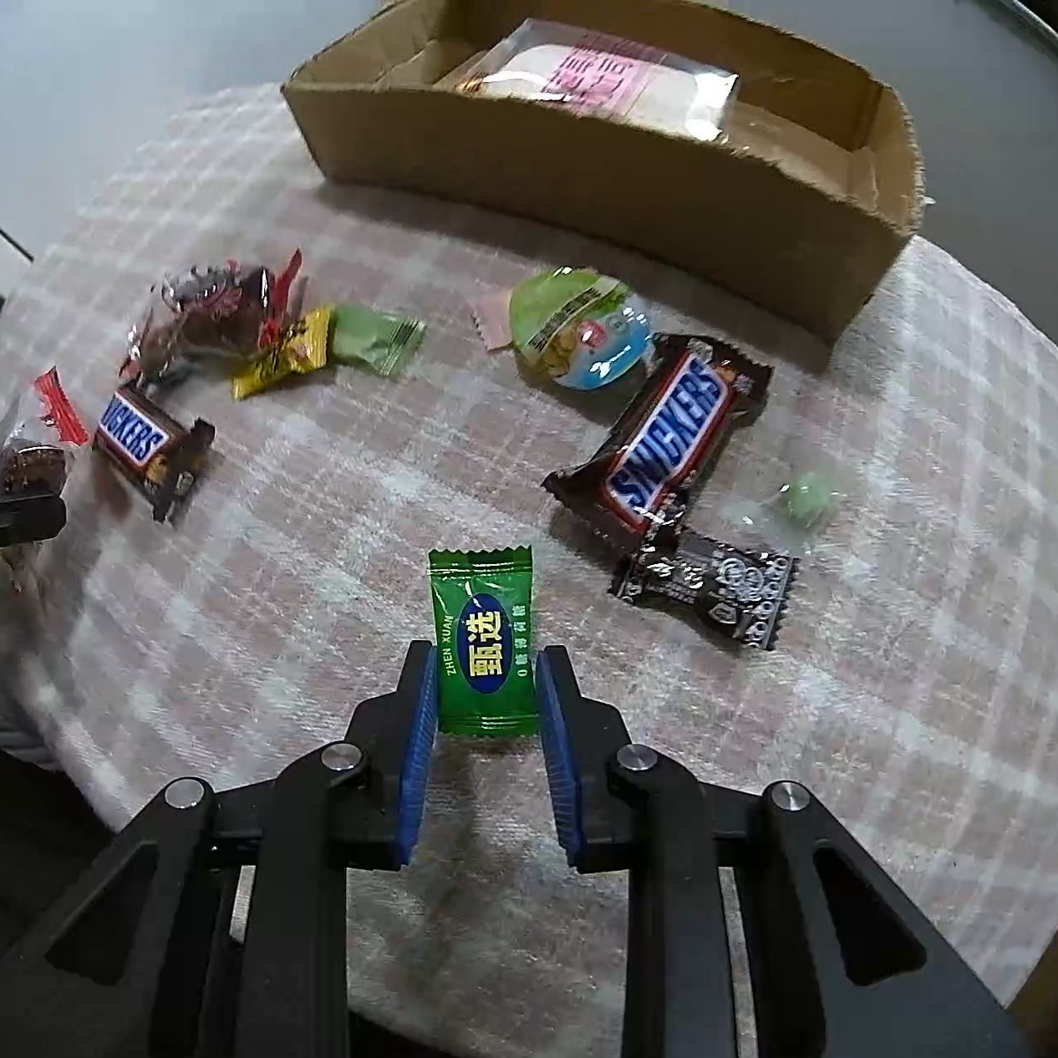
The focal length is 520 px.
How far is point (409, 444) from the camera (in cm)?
16.5
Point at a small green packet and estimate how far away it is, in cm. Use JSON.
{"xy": [480, 590], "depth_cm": 12.2}
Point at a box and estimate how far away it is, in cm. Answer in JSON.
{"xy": [754, 213], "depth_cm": 12.2}
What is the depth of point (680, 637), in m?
0.138
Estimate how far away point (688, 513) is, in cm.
14.7
